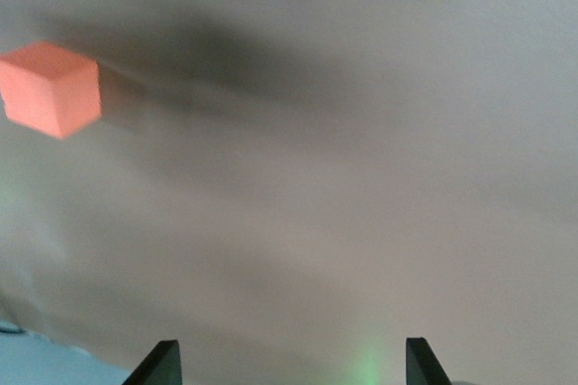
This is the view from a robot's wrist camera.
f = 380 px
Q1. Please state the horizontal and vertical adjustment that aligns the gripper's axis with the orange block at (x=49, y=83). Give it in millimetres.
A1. left by 230 millimetres, then up by 147 millimetres

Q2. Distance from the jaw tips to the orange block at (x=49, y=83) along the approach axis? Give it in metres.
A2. 0.199 metres

